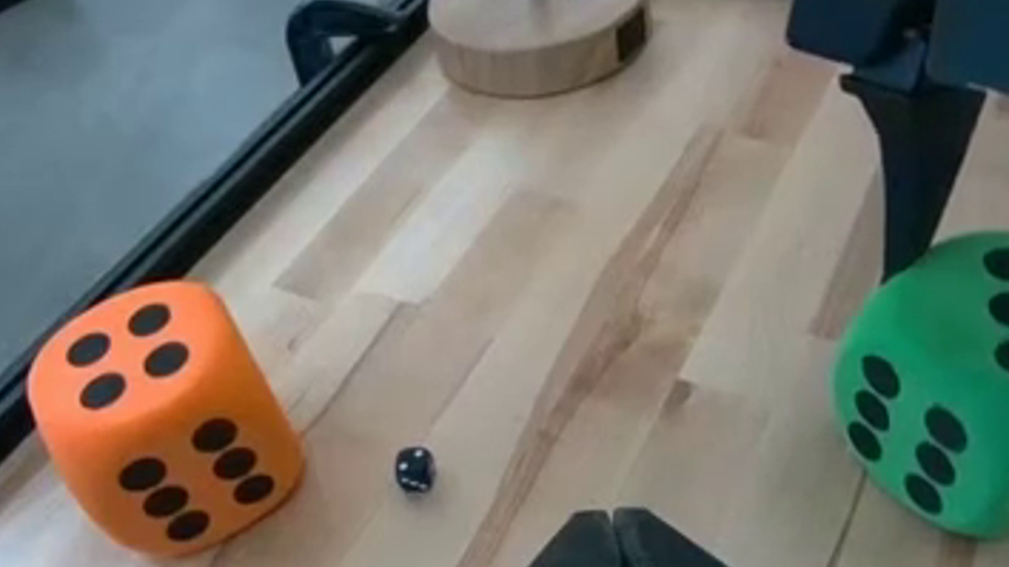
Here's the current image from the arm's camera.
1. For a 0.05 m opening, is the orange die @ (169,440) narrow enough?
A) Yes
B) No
B)
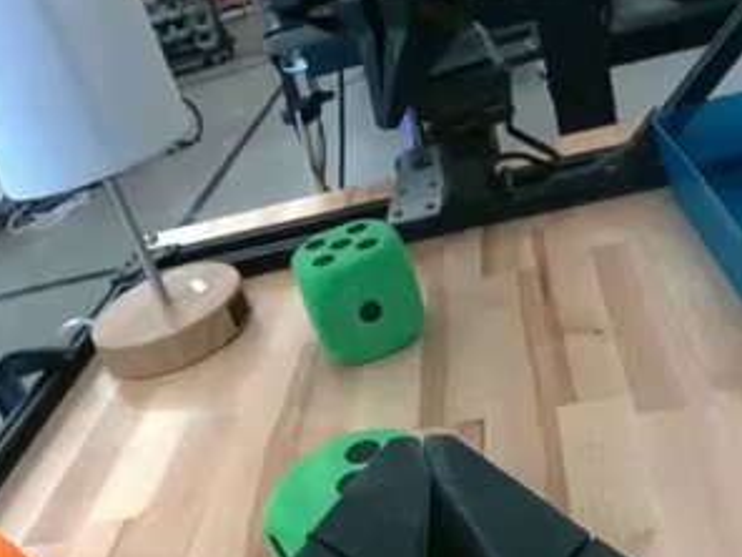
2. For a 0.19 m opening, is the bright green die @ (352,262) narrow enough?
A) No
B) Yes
B)
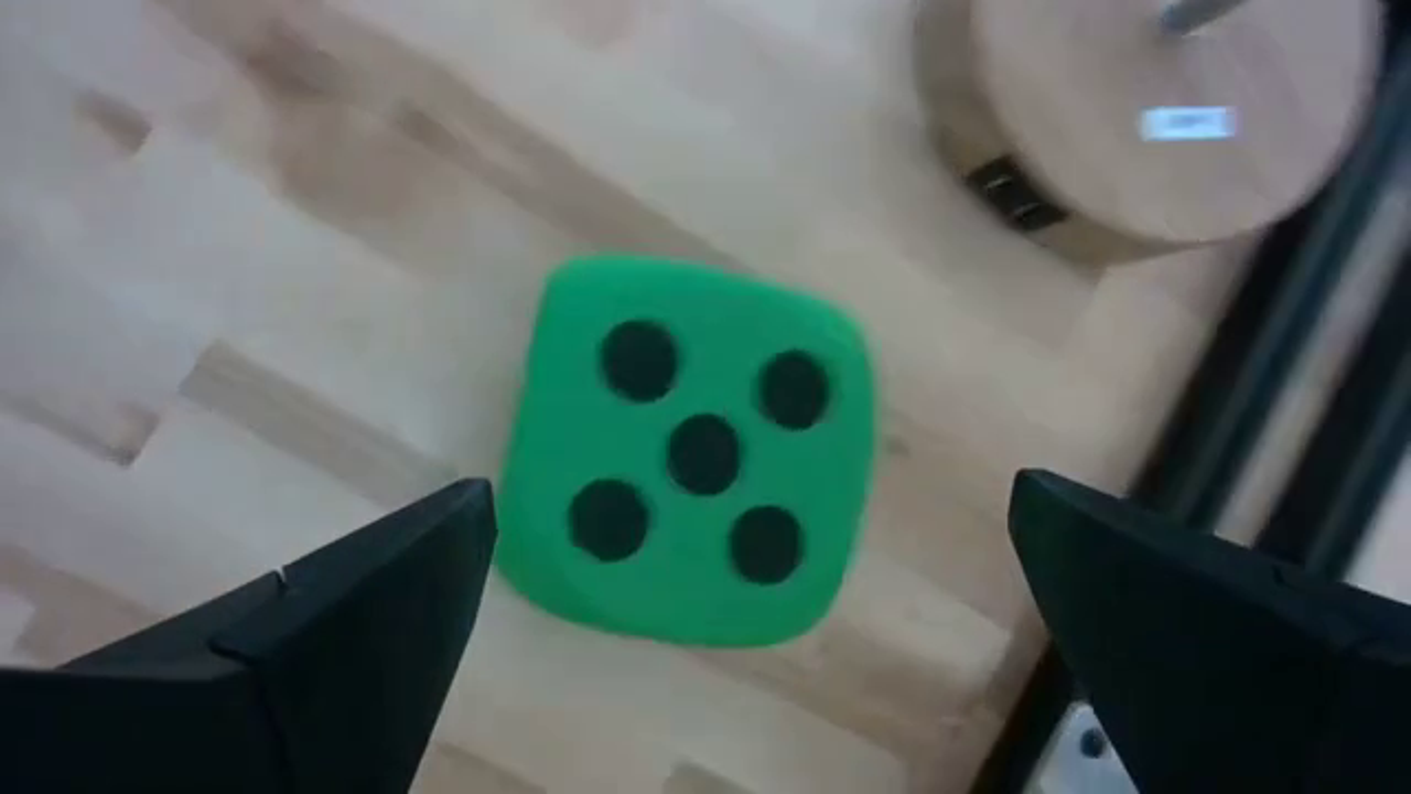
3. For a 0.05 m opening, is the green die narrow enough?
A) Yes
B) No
B)
